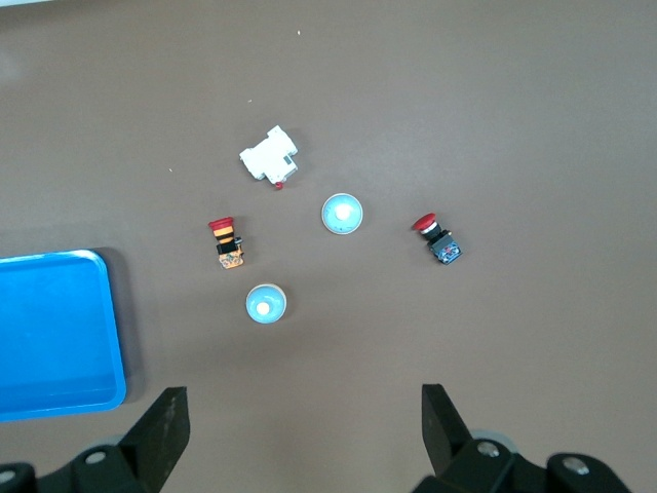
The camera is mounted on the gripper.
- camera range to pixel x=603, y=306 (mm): 638
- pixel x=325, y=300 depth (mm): 645
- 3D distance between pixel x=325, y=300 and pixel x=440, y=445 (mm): 524
